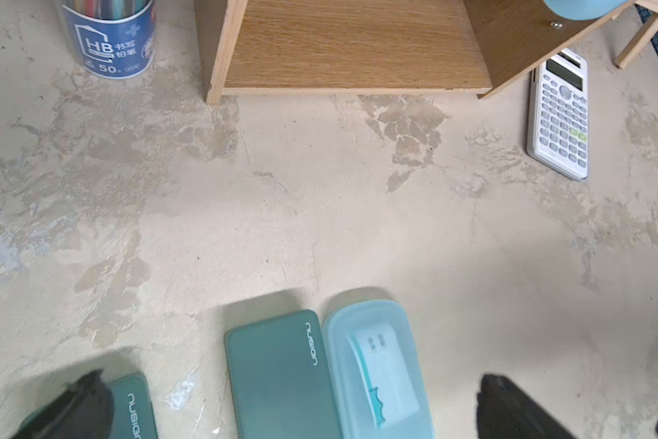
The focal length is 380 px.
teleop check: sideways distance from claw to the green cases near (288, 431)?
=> 0.7 cm to the left, more or less.
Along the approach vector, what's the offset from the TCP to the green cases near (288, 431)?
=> About 9.3 cm, forward only.
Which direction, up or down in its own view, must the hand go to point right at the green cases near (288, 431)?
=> Camera frame says down.
